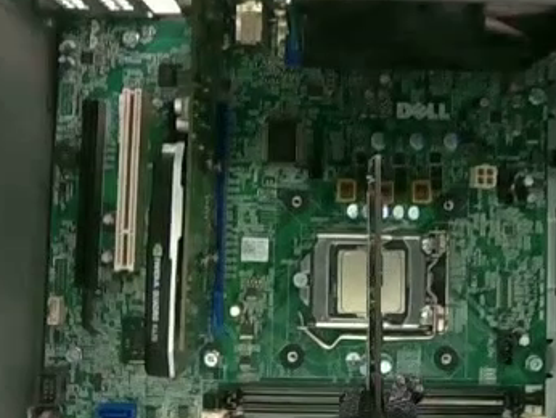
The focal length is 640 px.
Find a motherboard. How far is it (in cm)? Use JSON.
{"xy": [208, 286], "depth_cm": 27.8}
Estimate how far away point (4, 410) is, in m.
0.272
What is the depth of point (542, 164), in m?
0.317
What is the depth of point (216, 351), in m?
0.307
